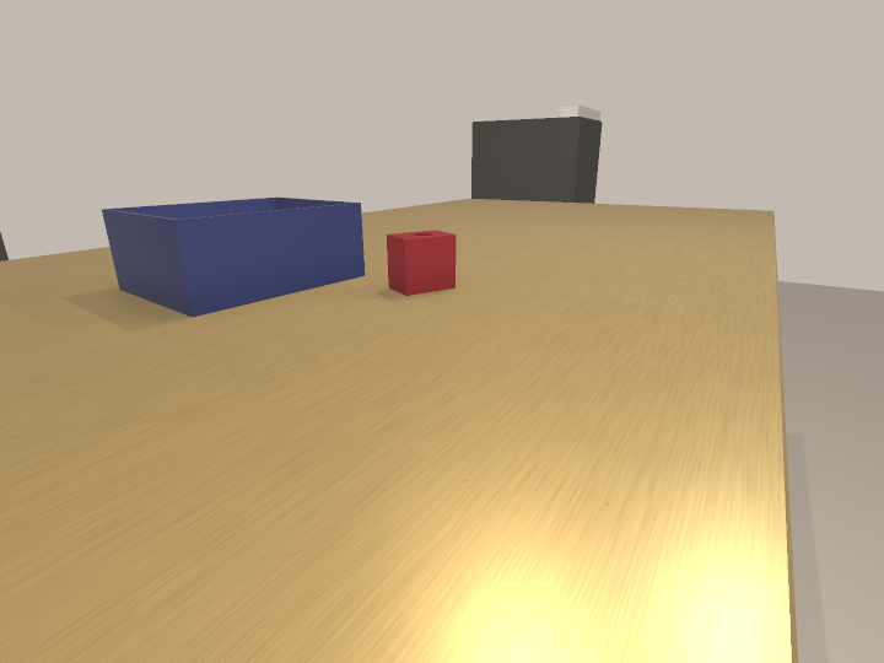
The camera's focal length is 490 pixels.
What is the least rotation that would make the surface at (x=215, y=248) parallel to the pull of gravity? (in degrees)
about 0°

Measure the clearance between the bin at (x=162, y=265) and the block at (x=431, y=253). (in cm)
about 6 cm

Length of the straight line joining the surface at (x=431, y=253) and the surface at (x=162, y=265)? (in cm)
about 25 cm

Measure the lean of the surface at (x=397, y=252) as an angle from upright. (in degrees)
about 0°

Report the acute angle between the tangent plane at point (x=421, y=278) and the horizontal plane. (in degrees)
about 90°

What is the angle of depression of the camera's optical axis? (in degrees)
about 19°

